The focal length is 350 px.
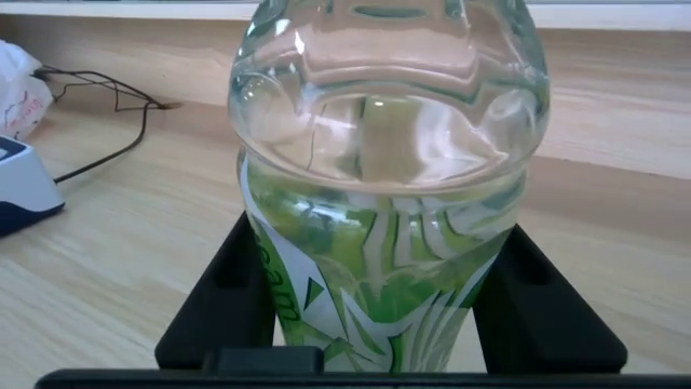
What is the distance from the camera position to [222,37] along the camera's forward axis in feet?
1.887

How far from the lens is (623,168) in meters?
0.367

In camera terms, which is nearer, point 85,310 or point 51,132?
point 85,310

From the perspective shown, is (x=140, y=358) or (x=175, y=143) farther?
(x=175, y=143)

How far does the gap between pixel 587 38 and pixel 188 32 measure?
587mm

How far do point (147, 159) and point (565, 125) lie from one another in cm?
49.7

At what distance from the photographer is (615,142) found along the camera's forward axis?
0.356 meters

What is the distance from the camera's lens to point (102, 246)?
307 millimetres

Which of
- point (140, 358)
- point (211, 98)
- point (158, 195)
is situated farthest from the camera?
point (211, 98)

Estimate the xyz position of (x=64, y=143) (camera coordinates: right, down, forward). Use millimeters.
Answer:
(-416, -71, 517)

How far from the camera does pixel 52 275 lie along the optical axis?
278mm

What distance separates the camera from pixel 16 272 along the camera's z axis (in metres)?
0.284

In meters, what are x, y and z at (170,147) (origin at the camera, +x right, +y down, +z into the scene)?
(-0.245, -0.061, 0.490)

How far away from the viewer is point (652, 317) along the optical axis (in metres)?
0.218

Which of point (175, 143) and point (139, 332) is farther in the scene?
point (175, 143)

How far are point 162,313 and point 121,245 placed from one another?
0.107 meters

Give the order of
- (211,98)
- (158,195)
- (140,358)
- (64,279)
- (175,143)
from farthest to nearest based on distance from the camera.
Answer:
1. (211,98)
2. (175,143)
3. (158,195)
4. (64,279)
5. (140,358)

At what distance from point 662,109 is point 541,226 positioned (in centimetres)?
16.8

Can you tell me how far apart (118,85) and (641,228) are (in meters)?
0.898

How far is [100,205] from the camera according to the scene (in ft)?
1.208

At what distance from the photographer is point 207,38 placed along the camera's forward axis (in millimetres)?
594

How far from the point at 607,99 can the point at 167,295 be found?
424 millimetres

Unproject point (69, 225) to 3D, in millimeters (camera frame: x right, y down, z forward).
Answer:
(-269, 33, 341)
